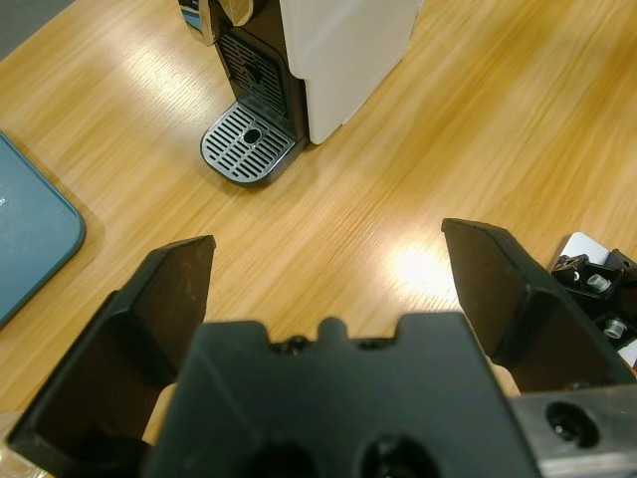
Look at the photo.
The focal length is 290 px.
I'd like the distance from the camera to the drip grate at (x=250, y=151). approx. 304 mm
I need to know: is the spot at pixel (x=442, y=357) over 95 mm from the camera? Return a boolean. false
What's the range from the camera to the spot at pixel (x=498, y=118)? approx. 347 mm
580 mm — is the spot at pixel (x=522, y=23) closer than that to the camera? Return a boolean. true
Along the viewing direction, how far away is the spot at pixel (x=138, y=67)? approx. 361 mm
